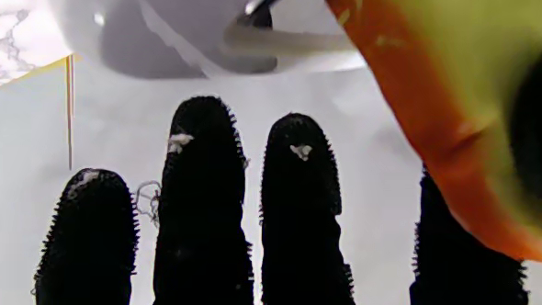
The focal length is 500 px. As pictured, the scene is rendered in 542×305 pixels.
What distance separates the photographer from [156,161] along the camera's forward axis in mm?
692

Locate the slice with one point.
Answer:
[471, 94]

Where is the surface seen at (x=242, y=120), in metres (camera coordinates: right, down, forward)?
(-0.038, -0.046, 0.723)

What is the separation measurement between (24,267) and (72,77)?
246mm

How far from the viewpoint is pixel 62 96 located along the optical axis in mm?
678

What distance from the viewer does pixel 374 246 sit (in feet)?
2.387

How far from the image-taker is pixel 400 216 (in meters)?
0.727

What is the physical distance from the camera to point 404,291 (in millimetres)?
703

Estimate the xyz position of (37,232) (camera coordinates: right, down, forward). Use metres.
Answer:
(-0.290, 0.099, 0.660)

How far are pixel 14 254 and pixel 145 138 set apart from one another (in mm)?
211

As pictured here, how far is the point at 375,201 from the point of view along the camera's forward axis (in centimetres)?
74.0

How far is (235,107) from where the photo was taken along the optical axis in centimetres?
72.3

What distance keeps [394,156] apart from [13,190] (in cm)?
51.8

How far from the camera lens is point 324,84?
2.585 ft
